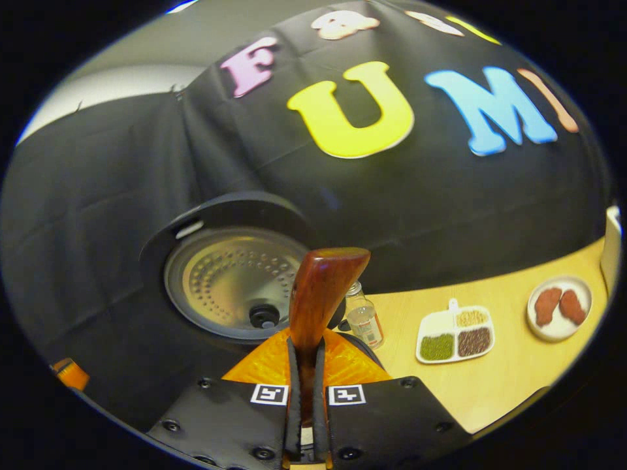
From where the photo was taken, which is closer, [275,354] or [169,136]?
[275,354]

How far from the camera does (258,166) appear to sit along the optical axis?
2.189ft

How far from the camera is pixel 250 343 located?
0.801ft

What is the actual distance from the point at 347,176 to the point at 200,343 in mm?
839

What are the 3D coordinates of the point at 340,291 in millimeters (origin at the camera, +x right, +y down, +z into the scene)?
(13, 30, 96)

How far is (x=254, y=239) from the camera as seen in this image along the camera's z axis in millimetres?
170

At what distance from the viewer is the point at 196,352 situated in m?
0.578

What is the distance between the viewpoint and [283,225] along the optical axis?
0.544ft

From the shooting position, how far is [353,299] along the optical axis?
1.331ft

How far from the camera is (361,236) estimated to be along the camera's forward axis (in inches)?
24.40

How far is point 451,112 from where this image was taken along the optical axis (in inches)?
15.45

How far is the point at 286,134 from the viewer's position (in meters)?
0.600

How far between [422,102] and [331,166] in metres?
0.367

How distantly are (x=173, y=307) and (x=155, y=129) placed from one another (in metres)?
1.053

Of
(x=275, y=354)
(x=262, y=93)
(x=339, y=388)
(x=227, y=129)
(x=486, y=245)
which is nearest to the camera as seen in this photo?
(x=339, y=388)

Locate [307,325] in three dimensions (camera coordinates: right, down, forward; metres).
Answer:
(-0.003, 0.053, 0.100)

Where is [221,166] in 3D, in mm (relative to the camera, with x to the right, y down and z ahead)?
(-360, -307, 727)

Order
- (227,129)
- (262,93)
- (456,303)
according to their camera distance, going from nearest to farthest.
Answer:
(456,303)
(262,93)
(227,129)

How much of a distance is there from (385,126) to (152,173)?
35.15 inches

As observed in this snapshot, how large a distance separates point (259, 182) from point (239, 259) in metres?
0.560

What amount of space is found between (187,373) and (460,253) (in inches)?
41.83

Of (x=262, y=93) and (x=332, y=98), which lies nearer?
(x=332, y=98)

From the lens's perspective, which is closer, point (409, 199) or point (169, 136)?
point (409, 199)
